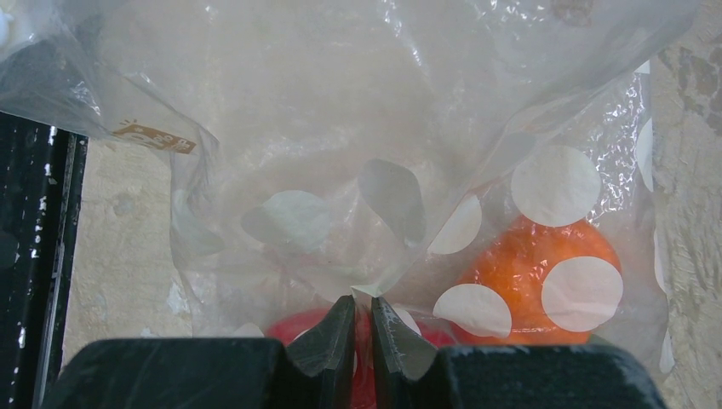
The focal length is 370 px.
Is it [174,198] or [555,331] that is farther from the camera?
[174,198]

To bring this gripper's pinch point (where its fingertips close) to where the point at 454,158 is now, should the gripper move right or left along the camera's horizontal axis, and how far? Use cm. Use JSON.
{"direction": "right", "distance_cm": 5.5}

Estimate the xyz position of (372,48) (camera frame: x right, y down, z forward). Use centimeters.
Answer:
(0.3, -9.9, 22.7)

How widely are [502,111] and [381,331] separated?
16.9 cm

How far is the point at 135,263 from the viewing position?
0.204 m

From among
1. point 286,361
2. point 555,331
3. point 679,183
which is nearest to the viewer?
point 286,361

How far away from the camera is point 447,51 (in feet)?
0.745

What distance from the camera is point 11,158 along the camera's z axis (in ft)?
0.664

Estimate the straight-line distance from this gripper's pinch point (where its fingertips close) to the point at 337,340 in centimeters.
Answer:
5.6

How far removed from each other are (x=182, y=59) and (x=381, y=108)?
0.123 metres

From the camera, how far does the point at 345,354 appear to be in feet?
0.269

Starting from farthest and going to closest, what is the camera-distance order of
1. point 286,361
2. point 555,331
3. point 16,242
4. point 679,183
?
point 679,183
point 16,242
point 555,331
point 286,361

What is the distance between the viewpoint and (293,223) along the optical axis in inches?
8.22

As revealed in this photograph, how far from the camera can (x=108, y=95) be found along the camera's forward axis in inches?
8.26

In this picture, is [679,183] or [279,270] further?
[679,183]

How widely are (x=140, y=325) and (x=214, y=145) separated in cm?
10.7

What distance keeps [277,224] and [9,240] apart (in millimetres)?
141

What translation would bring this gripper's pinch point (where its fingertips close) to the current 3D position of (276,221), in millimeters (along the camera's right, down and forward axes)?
(-49, -29, 63)

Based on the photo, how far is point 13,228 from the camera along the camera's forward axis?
19.7 cm

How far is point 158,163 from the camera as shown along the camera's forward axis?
214 millimetres

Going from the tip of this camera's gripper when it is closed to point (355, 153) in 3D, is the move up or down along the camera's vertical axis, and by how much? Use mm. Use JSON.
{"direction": "up", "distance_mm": 70}

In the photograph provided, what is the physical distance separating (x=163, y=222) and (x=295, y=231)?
7.5cm

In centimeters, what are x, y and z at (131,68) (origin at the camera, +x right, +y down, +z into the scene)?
(-13.8, -8.2, 21.4)

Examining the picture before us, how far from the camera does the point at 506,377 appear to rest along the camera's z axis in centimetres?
3.2

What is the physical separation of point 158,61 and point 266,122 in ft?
0.237

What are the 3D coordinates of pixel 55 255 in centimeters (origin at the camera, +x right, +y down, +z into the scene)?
(-17.1, 2.5, 20.0)
